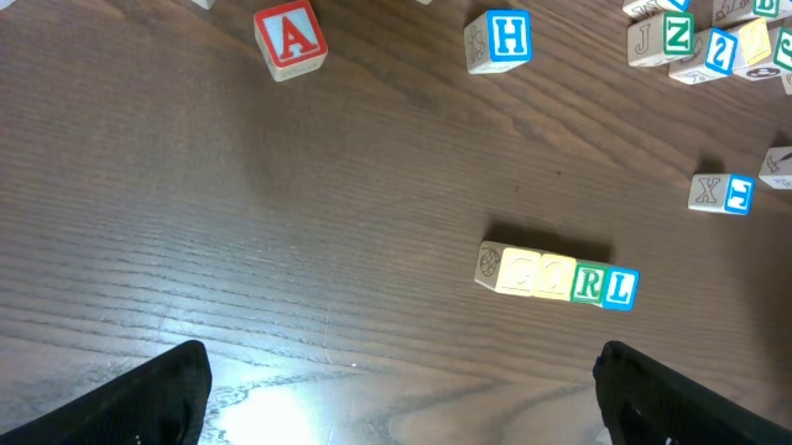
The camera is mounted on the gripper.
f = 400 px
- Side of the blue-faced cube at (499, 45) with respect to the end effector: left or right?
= right
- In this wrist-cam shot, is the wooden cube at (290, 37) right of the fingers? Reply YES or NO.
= NO
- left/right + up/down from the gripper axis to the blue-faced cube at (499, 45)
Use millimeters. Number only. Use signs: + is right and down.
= [61, -63]
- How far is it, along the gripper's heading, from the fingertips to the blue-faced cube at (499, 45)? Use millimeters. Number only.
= 193
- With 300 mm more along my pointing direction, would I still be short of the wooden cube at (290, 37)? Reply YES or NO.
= NO
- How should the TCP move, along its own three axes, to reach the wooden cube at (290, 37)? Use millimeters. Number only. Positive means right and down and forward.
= [-55, -68, 154]
